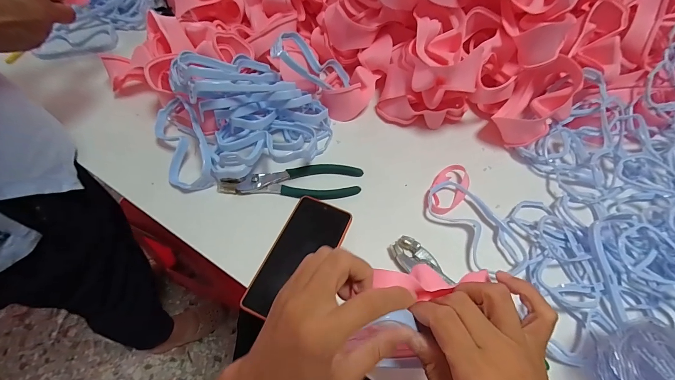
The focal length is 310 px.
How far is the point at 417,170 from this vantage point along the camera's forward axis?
53.4 centimetres

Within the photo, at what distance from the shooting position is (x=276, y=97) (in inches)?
17.35

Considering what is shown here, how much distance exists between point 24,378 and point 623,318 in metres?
1.557

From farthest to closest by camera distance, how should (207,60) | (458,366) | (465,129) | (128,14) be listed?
1. (128,14)
2. (465,129)
3. (207,60)
4. (458,366)

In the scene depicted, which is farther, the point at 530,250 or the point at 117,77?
the point at 117,77

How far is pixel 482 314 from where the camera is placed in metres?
0.204

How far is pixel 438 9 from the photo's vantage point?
473 millimetres

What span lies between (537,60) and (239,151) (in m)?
0.451

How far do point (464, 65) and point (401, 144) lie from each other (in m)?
0.166

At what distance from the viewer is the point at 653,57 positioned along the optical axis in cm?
51.6

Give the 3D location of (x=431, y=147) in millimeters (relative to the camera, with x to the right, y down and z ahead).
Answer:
(162, -72, 526)

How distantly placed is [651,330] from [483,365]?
24.3 cm

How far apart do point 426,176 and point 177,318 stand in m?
0.951

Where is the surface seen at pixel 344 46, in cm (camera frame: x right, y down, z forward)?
(1.2, -24.5, 52.4)

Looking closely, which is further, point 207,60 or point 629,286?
point 207,60

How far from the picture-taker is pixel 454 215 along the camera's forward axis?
1.416 feet

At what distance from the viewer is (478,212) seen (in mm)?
428

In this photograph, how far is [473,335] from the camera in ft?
0.629

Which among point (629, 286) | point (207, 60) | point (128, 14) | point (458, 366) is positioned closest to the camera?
point (458, 366)

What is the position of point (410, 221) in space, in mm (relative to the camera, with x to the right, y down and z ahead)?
(127, 54, 530)

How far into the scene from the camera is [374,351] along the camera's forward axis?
202 millimetres

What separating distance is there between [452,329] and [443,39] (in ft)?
1.478
